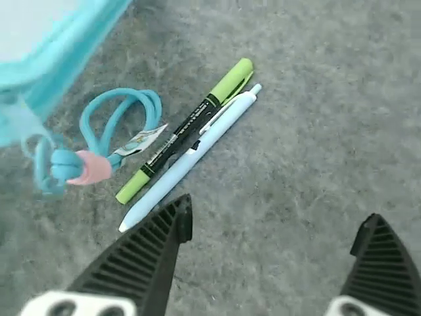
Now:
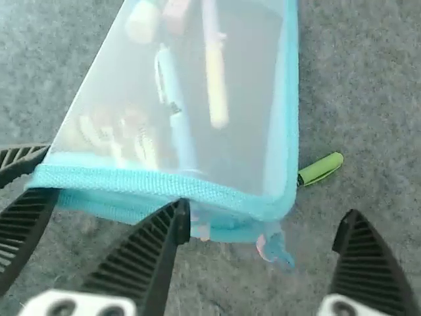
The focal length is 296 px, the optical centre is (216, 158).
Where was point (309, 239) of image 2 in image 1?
[248, 162]
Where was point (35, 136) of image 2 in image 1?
out of view
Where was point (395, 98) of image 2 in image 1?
out of view
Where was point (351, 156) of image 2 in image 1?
[262, 62]
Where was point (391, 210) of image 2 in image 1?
[327, 102]
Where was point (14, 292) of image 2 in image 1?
out of view
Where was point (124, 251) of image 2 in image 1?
on the gripper
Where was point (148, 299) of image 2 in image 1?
on the gripper
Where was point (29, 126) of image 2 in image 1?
out of view
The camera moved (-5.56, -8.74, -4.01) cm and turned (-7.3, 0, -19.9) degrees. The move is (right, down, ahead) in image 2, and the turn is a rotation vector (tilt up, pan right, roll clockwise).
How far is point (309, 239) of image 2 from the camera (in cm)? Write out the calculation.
Match in image 1: (248, 162)
Lens distortion: small
With the camera's turn undone = (248, 162) rotated by (7.3, 0, 19.9) degrees = (251, 136)
Parallax in y = 136 - 239 = -103 px
Pixels from centre = 136 - 158 = -22 px
Depth = (focal length × move down - pixels from centre × move ahead) / parallax = (296 × (-8.74) - (-22) × (-4.01)) / (-103) = (-2587.04 - 88.22) / (-103) = -2675.26 / (-103) = 26.0 cm
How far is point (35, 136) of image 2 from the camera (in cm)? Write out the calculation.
Match in image 1: out of view, so can't triangulate
Depth ≈ 24.7 cm
